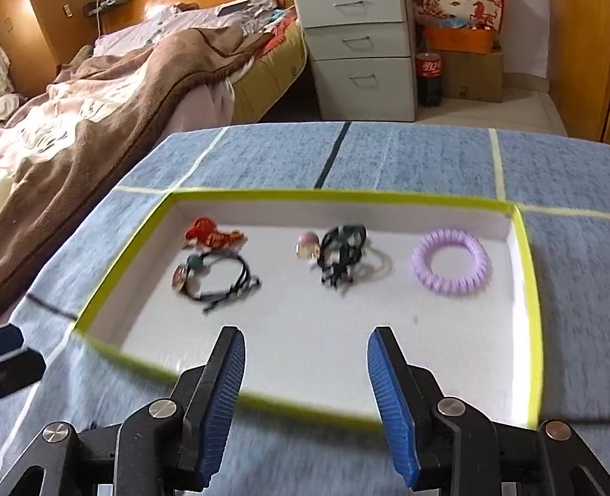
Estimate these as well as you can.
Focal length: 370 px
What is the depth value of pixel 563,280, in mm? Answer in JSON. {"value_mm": 202}
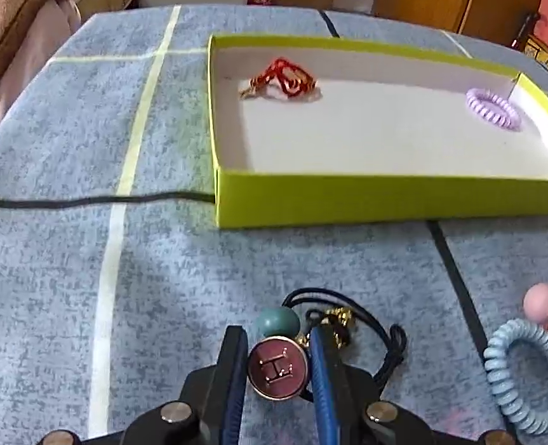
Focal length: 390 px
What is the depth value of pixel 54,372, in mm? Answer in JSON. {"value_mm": 121}
